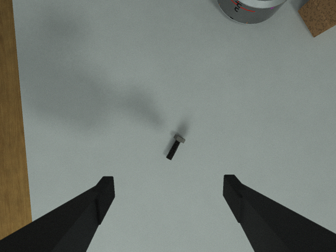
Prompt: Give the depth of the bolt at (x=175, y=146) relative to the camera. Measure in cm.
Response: 18.9 cm

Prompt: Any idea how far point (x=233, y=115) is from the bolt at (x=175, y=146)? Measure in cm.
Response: 8.3 cm

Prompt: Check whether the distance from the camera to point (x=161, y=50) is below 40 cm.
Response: yes

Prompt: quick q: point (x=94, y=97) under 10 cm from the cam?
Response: no

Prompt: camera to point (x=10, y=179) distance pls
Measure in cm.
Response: 87.3 cm

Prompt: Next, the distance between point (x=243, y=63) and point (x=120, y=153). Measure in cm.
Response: 19.1 cm

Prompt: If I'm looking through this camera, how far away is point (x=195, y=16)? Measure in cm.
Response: 20.1 cm

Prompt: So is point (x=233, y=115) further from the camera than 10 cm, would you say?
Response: yes

